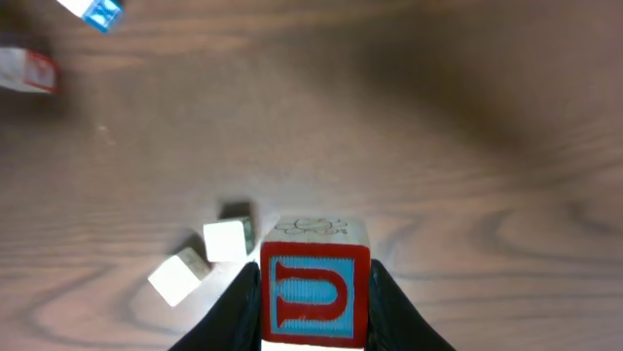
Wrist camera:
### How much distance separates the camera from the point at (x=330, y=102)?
0.276 m.

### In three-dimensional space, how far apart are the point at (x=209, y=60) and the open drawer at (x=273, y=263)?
Open drawer not found.

